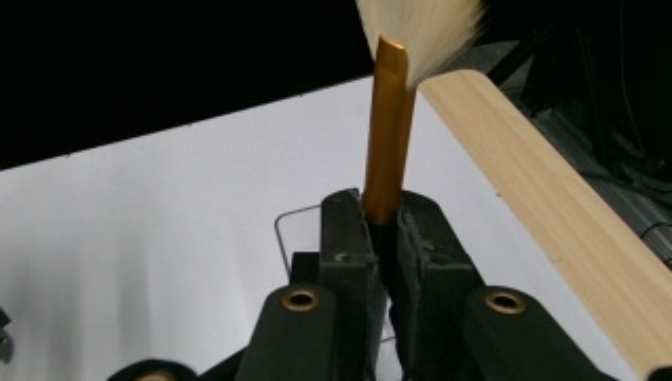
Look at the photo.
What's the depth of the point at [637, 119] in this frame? approx. 1.291 metres
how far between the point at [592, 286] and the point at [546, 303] approx. 0.063 metres
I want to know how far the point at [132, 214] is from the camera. approx. 0.415 metres
